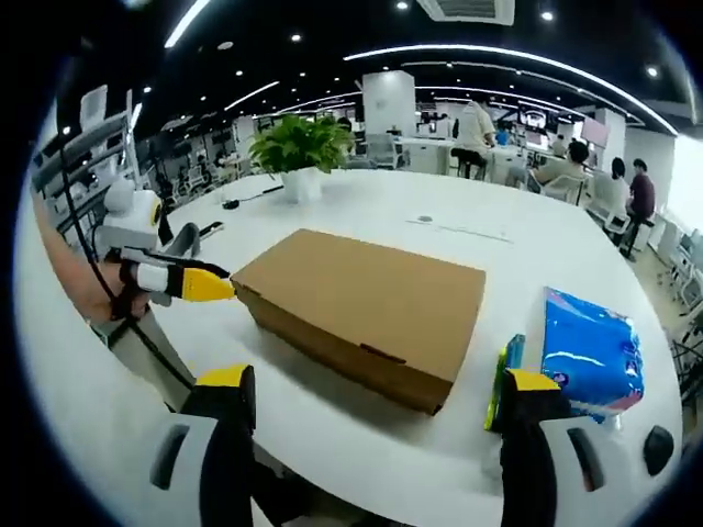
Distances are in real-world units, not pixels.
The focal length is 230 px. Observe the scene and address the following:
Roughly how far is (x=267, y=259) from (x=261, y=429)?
0.23 m

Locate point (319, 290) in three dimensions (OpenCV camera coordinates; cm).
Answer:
(-5.5, 2.4, 24.6)

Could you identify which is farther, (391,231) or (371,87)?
(371,87)

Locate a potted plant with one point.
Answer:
[299,143]

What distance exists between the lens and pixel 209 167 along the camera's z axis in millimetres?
4281

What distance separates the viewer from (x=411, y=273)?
25.8 centimetres

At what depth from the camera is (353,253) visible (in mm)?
304

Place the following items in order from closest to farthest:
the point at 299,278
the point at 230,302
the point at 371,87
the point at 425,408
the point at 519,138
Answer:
the point at 425,408, the point at 299,278, the point at 230,302, the point at 519,138, the point at 371,87

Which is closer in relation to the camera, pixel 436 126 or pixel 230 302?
pixel 230 302

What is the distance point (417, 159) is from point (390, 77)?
2.97 metres

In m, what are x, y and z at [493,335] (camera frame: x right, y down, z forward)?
(0.174, 0.095, 0.284)

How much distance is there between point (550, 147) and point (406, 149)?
2.12m

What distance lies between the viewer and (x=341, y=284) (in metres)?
0.25

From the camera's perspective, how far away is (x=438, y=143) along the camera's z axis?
2770 millimetres

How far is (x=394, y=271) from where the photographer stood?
0.27 metres

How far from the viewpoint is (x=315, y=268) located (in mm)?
281

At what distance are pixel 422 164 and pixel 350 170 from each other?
208.9 cm

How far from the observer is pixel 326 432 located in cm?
19.6

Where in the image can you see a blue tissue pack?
(593,352)
